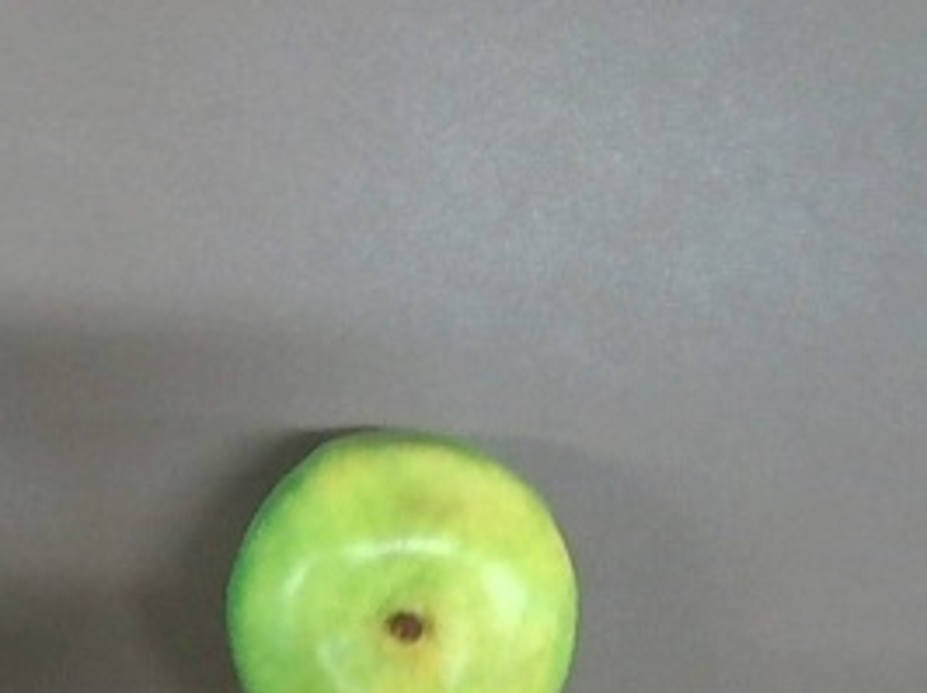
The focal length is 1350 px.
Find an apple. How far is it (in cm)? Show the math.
Location: (399, 597)
Edges: (237, 558), (568, 668)
Apparent size = √((568 − 237)² + (668 − 558)²) = 349 px
Physical size ≈ 7.3 cm
Distance = focal length × physical size ÷ apparent size = 1350 × 7.3 ÷ 349 = 28.2 cm
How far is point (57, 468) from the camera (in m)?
0.340
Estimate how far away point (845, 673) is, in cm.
34.4
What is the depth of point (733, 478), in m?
0.339
